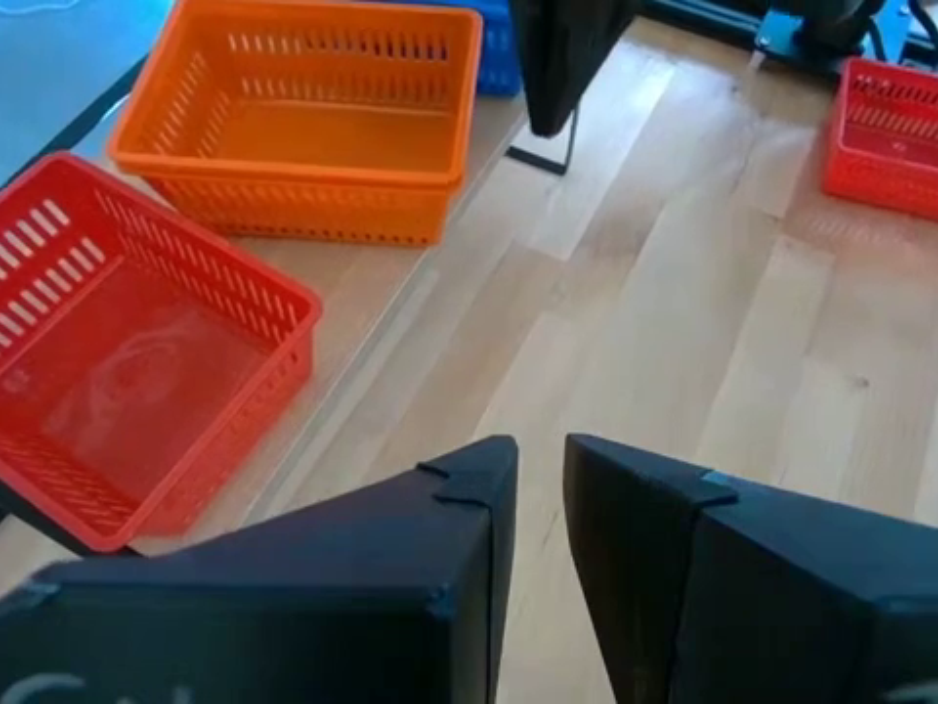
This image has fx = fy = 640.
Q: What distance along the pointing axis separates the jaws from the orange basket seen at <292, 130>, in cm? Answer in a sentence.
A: To be level with the orange basket seen at <292, 130>, the gripper must still advance 26.8 centimeters.
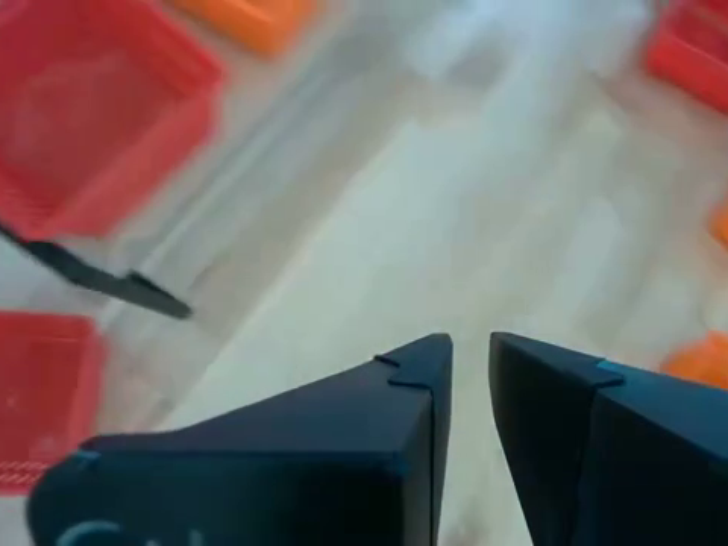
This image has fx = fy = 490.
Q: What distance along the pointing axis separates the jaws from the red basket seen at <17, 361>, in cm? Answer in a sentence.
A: To be level with the red basket seen at <17, 361>, the gripper must still advance 21.0 centimeters.
